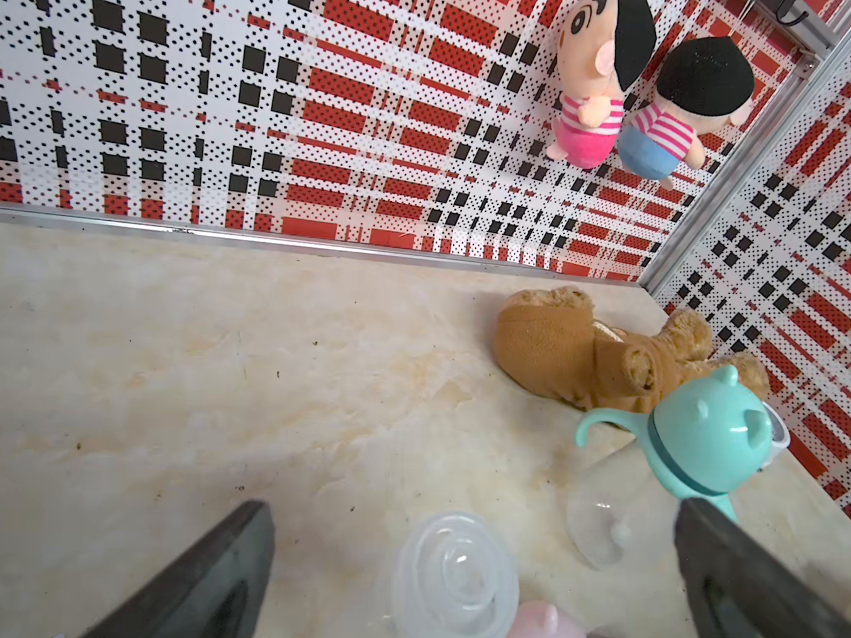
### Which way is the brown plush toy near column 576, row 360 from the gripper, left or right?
right

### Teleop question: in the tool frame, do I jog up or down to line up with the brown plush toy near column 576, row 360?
down

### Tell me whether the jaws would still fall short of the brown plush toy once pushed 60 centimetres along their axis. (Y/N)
N

